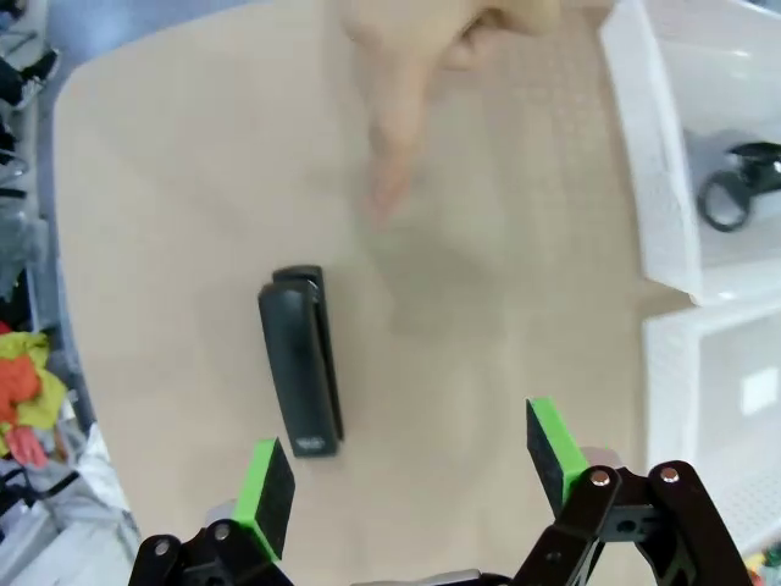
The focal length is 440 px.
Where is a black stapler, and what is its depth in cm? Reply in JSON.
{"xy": [294, 308], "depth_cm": 23.3}
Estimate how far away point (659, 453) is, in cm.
28.1
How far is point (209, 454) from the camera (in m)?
0.300
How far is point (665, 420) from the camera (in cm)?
26.8
